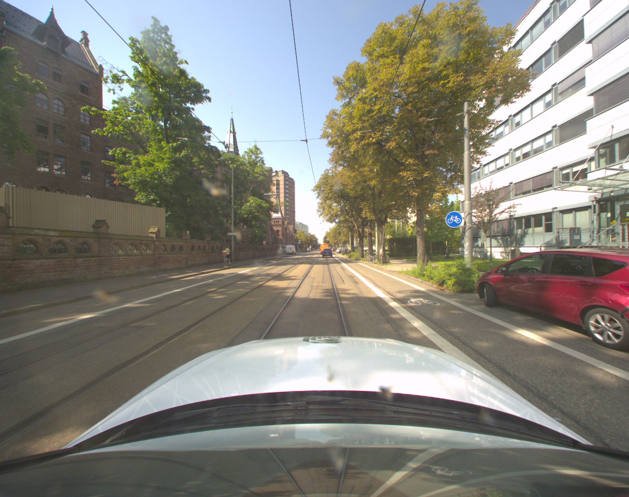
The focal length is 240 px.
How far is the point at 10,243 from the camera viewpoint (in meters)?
7.95

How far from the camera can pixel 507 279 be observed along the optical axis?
5586 mm

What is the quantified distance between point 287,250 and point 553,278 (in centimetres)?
6086

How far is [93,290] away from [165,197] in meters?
12.5

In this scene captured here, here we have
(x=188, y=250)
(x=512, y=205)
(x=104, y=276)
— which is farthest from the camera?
(x=512, y=205)

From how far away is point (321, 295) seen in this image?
24.4 feet

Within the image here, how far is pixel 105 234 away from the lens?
11.3 m

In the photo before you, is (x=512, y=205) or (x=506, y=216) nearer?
(x=512, y=205)

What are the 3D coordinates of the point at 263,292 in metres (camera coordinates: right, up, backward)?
(-1.91, -1.53, -8.14)

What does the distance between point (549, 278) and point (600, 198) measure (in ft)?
48.2

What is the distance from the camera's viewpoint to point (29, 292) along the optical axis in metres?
8.22

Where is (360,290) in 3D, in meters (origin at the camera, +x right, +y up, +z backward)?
(1.49, -1.54, -8.41)

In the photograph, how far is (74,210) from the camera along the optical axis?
529 inches

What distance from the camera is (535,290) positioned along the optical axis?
191 inches

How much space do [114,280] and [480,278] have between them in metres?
15.1

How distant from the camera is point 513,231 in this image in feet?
71.2

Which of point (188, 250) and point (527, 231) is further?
point (527, 231)

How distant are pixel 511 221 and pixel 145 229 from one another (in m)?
30.6

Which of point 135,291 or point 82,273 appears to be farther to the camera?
point 82,273

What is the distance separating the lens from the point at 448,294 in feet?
26.0

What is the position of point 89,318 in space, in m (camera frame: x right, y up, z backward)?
(-5.33, -1.64, -5.47)

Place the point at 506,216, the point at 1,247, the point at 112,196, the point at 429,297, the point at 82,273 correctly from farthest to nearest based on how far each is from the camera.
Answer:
the point at 112,196 > the point at 506,216 > the point at 82,273 > the point at 1,247 > the point at 429,297

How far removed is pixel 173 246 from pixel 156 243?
2.10 m
